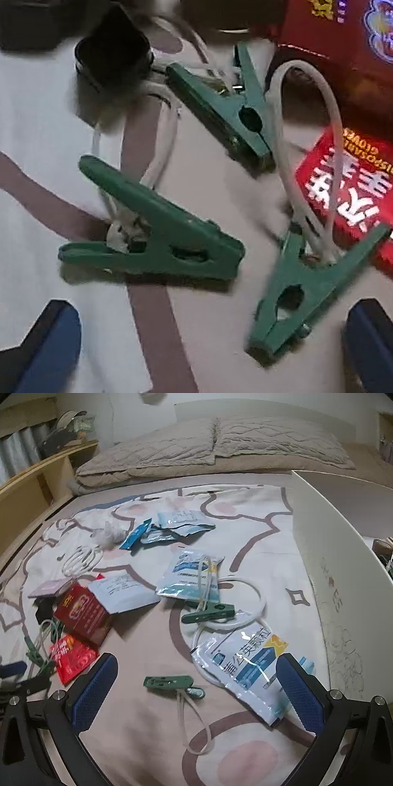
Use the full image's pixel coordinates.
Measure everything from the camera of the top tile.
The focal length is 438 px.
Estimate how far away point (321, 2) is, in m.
0.144
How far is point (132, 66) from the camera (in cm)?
13.9
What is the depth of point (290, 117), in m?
0.153
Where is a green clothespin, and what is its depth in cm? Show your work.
Pixel: (308, 282)
Endpoints: (278, 254), (333, 302)
Size in pixels = √((333 − 278)² + (302 − 254)²) = 73 px
Real size ≈ 2.1 cm
Depth = focal length × real size ÷ size in pixels = 438 × 2.1 ÷ 73 = 12.6 cm
